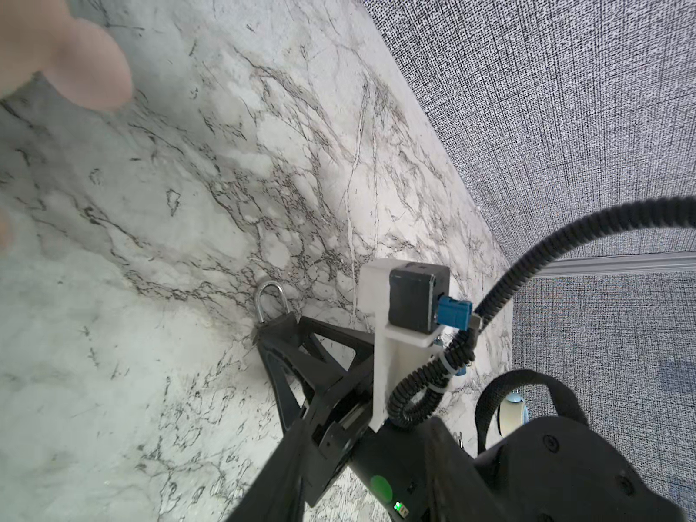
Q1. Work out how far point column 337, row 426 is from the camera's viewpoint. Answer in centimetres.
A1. around 15.7cm

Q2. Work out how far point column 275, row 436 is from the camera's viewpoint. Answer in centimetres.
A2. around 23.9cm

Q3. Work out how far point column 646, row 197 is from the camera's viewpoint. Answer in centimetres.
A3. around 59.4cm

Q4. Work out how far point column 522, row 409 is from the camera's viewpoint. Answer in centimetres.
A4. around 65.0cm

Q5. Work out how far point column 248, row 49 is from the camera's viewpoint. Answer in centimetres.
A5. around 25.0cm

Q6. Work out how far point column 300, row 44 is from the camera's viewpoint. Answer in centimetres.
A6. around 29.4cm

